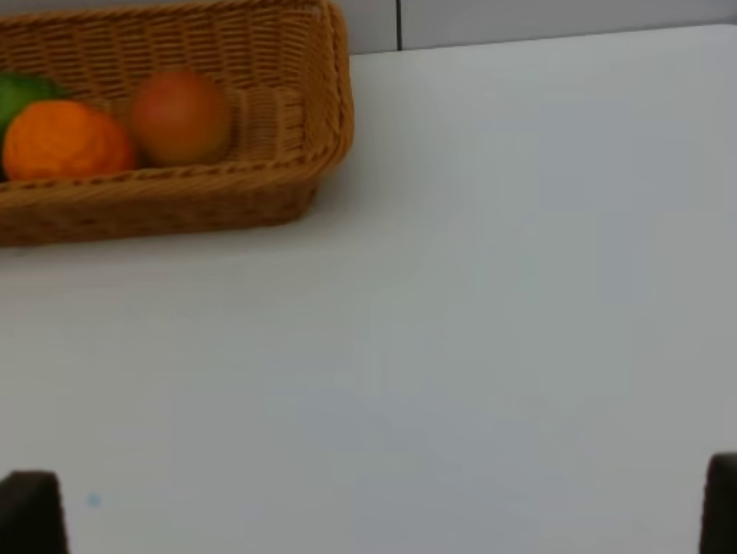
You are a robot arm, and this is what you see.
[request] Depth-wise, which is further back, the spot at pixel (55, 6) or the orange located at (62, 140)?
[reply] spot at pixel (55, 6)
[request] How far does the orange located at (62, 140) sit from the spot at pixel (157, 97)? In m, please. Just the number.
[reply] 0.069
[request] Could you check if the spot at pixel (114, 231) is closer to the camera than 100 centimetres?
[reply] yep
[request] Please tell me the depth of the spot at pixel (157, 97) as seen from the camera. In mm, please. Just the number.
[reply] 533
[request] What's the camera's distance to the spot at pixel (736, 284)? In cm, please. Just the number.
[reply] 49.0
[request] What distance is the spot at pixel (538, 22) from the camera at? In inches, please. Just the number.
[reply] 25.5
